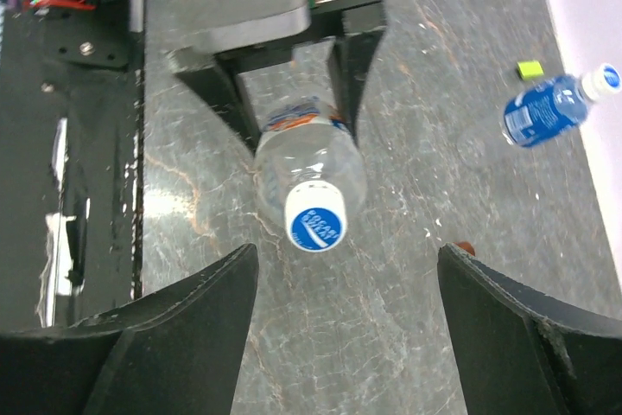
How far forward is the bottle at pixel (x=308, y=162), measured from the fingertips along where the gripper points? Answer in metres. 0.067 meters.
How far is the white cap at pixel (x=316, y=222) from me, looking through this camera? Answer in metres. 0.178 meters.
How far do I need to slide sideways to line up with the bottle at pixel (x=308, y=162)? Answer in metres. 0.022 meters to the left.
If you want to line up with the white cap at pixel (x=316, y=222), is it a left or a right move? Left.
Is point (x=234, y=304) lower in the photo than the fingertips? Yes.
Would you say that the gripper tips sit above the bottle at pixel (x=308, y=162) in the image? No.
